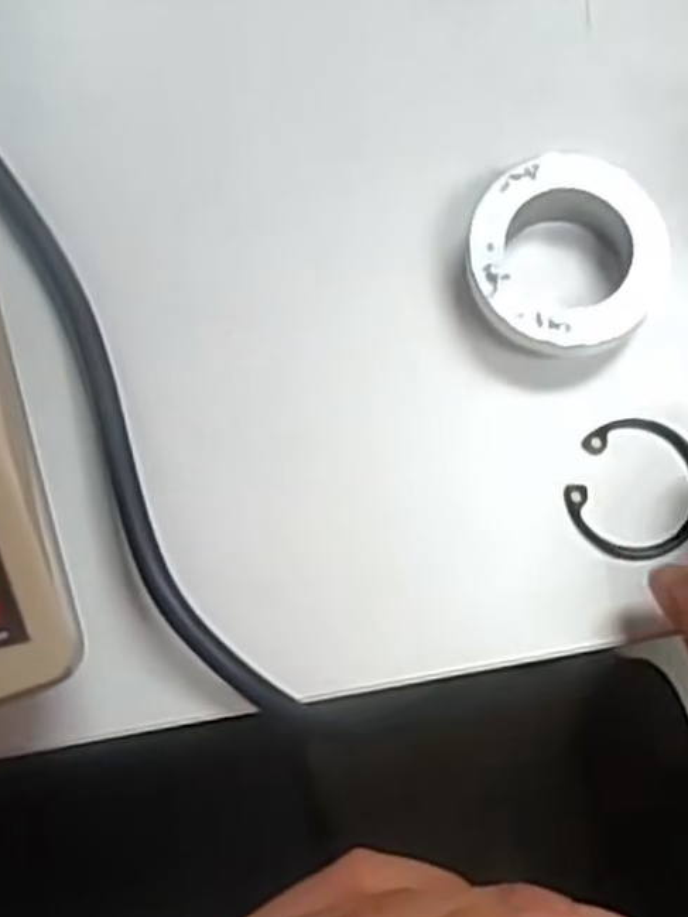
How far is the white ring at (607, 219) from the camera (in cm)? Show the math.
Endpoints: (465, 254), (670, 254)
Actual size: about 5.2 cm
Size in the image = 670 - 465 = 205 px
Focal length: about 1130 px
Depth = focal length * actual size / size in the image = 1130 * 5.2 / 205 = 28.7 cm
